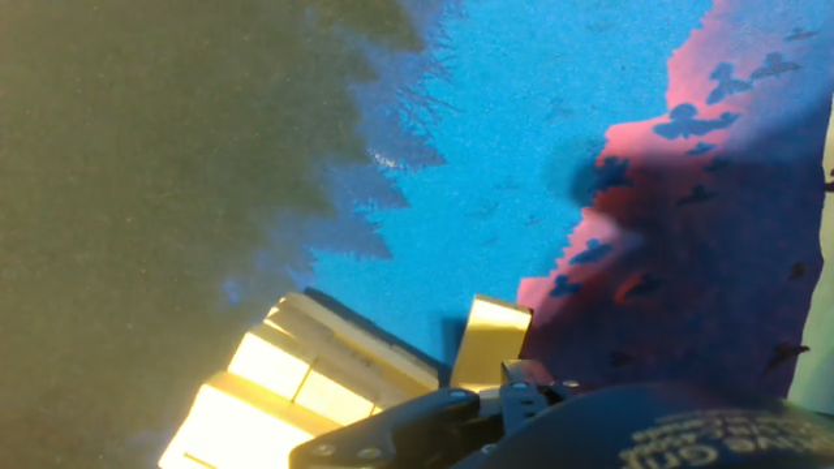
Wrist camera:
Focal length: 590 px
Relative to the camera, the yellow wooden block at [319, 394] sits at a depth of 20.0 centimeters.
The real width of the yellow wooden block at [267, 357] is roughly 2.4 centimeters.
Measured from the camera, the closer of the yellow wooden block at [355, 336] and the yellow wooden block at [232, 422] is the yellow wooden block at [232, 422].
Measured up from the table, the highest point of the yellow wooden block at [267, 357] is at 7.3 centimeters.
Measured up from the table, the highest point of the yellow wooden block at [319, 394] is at 7.3 centimeters.
